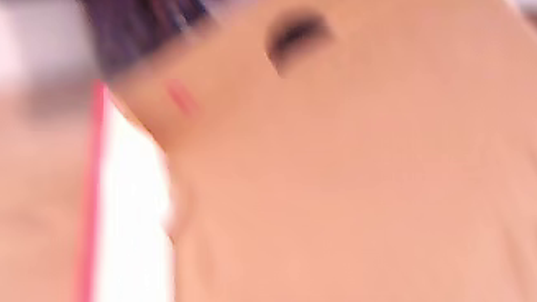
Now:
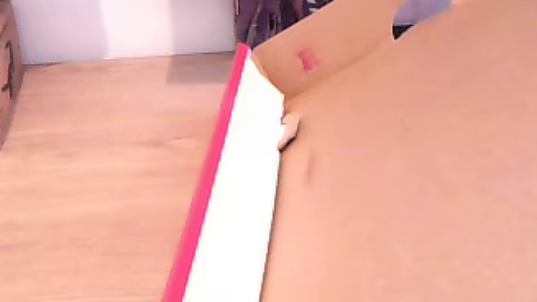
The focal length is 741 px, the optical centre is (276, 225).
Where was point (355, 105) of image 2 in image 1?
[241, 162]
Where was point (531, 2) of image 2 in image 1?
[418, 37]
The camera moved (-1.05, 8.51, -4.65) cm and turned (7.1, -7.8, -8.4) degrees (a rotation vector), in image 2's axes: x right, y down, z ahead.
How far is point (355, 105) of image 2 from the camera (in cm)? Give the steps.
Match in image 1: (241, 162)
Lens distortion: small
With the camera's turn undone = (241, 162) rotated by (-7.1, 7.8, 8.4) degrees = (345, 257)
Disparity in y = 257 − 105 = 152 px
Pixels from centre = 257 − 225 = 32 px
Depth = (focal length × move down − pixels from centre × move ahead) ÷ disparity = (741 × 8.51 − 32 × (-4.65)) ÷ 152 = (6305.91 − (-148.8)) ÷ 152 = 6454.71 ÷ 152 = 42.5 cm
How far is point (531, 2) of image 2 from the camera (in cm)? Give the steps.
Match in image 1: (418, 37)
Lens distortion: small
With the camera's turn undone = (418, 37) rotated by (-7.1, 7.8, 8.4) degrees = (542, 157)
Disparity in y = 157 − 2 = 155 px
Pixels from centre = 157 − 225 = -68 px
Depth = (focal length × move down − pixels from centre × move ahead) ÷ disparity = (741 × 8.51 − (-68) × (-4.65)) ÷ 155 = (6305.91 − 316.2) ÷ 155 = 5989.71 ÷ 155 = 38.6 cm
